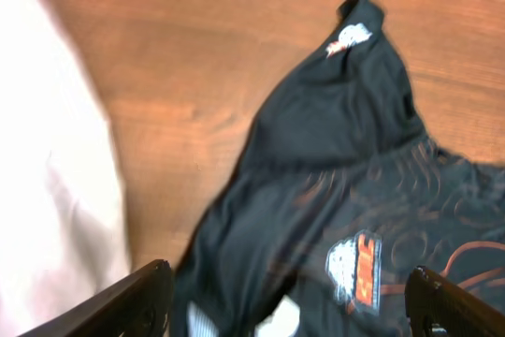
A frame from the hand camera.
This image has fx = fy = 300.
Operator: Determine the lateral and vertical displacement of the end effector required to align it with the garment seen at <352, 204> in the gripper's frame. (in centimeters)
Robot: It's 6.2 cm right and 9.8 cm down.
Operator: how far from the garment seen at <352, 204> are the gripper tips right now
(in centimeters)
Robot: 22.7 cm in a straight line.
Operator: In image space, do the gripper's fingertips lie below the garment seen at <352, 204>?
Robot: Yes.
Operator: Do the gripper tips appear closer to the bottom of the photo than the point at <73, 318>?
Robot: No.
